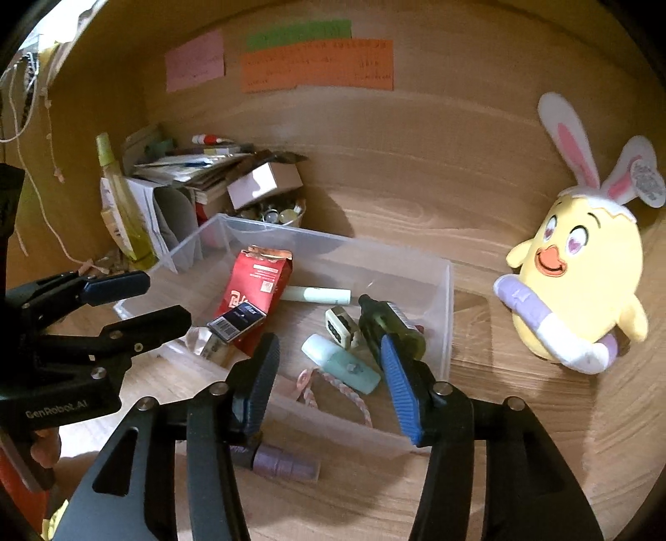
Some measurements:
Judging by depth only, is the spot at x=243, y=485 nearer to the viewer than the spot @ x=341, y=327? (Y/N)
Y
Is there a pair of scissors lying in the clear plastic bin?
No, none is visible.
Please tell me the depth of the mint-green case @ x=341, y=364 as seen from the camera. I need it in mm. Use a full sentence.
In camera coordinates, the mint-green case @ x=341, y=364 has a depth of 202 millimeters.
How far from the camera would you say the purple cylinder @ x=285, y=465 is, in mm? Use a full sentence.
The purple cylinder @ x=285, y=465 has a depth from the camera of 137 millimeters.
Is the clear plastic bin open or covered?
Open, with no lid on.
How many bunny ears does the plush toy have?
The plush toy has two bunny ears.
